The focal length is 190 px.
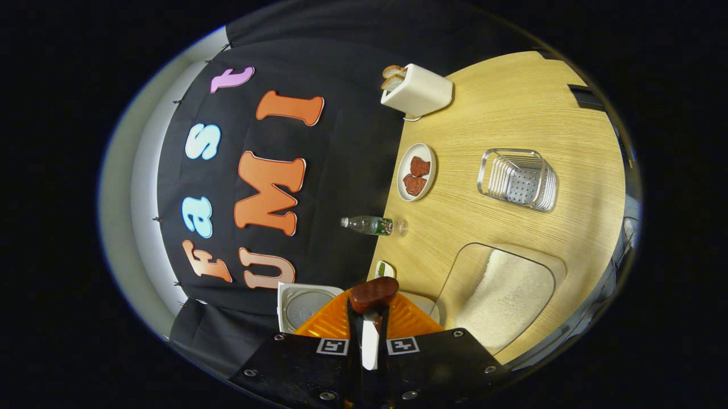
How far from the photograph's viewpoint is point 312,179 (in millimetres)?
730

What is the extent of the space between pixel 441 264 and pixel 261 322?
999mm

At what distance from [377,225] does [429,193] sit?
195mm

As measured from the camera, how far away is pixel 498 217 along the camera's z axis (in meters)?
0.285

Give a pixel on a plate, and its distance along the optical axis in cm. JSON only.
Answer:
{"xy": [416, 171], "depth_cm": 57.4}

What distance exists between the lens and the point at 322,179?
741 millimetres

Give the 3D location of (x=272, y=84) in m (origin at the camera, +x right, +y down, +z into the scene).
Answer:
(-0.422, -0.635, 0.554)

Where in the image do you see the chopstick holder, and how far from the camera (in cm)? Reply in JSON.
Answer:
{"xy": [519, 180], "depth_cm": 21.4}

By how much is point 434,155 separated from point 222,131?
2.878 feet

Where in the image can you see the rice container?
(506, 295)

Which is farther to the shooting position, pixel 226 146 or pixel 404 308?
pixel 226 146

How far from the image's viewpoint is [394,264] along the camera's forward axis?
2.185 ft

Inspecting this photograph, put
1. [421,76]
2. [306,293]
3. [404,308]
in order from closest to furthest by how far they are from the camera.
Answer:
[404,308] → [421,76] → [306,293]

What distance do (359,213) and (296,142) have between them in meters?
0.451

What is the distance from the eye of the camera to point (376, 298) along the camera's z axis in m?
0.103

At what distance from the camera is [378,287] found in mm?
113

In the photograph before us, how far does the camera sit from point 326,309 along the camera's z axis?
104 millimetres

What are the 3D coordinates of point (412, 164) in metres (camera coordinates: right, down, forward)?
(0.162, -0.173, 0.597)

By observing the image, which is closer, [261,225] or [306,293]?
[306,293]

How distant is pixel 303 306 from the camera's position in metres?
0.453
